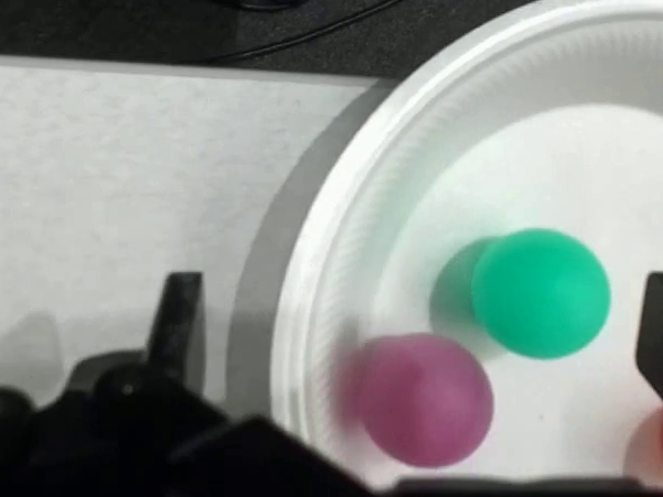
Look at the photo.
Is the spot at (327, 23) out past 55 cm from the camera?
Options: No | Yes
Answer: Yes
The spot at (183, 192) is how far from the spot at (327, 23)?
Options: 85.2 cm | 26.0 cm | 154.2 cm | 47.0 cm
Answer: 85.2 cm
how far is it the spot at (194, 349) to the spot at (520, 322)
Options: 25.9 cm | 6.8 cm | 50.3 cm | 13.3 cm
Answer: 13.3 cm
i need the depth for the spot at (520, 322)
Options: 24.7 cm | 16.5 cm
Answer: 24.7 cm
